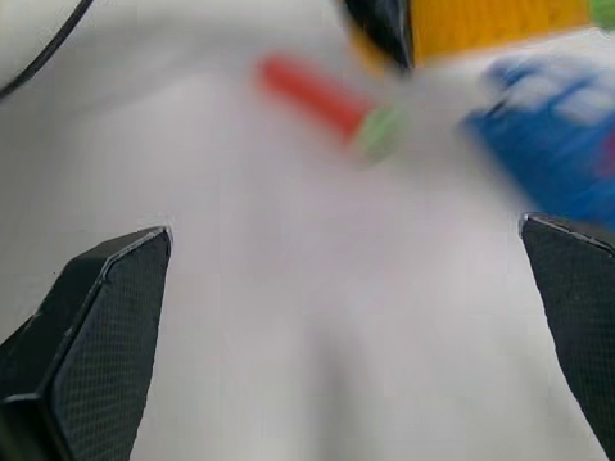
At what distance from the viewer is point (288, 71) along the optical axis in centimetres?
31.9

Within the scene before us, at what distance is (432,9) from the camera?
17.1cm

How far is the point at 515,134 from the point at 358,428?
0.204 m

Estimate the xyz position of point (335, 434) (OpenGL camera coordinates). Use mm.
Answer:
(10, -75, -191)

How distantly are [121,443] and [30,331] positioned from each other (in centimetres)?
2.2

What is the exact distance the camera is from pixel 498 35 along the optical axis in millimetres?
171

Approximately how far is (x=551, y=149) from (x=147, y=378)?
10.35 inches

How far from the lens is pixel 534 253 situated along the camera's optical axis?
0.098 m

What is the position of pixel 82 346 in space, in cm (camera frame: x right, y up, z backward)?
(-2.8, -1.4, -6.3)

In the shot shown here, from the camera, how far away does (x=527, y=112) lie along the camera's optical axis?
0.979 feet

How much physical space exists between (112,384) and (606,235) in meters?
0.077

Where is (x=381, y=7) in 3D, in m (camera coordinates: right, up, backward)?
(0.025, 0.076, -0.171)

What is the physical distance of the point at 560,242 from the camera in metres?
0.089

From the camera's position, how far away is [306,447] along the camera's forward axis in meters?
0.186

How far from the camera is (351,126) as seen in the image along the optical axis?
30.0cm

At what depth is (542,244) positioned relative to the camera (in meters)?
0.095

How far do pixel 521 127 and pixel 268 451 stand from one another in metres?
0.230

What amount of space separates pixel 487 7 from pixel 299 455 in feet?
0.547
